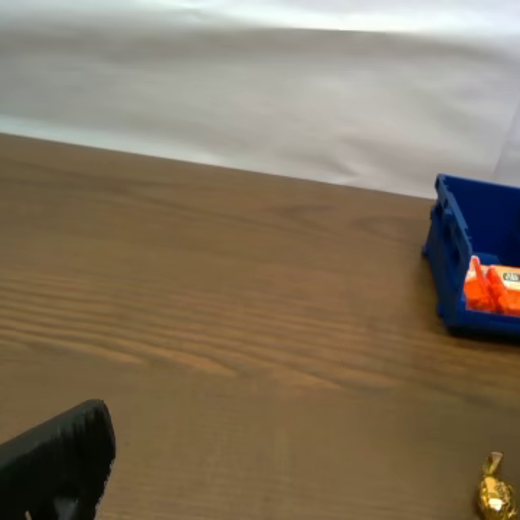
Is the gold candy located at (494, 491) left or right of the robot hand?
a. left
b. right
b
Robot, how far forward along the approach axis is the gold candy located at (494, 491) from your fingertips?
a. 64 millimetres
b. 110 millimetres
b
